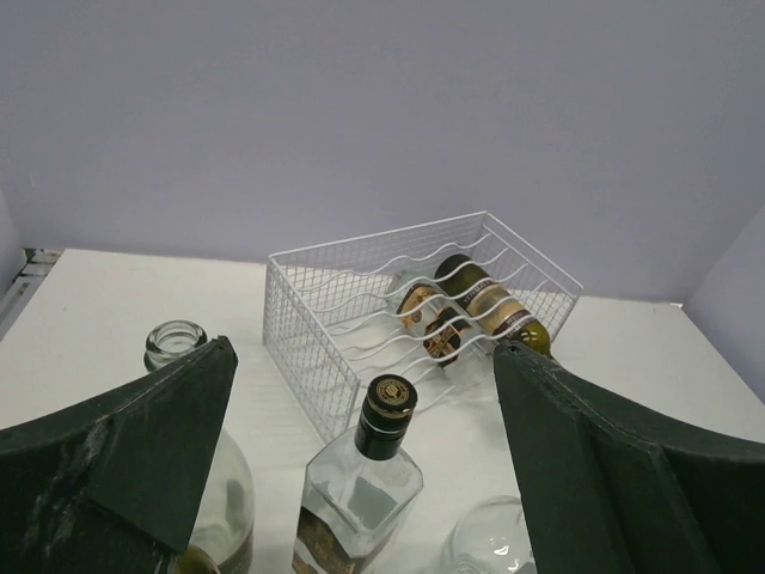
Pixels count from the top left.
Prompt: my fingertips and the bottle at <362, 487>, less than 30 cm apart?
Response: Yes.

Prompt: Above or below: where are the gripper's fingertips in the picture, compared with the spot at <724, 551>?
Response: Above.

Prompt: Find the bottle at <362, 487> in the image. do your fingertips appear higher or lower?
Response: Higher.

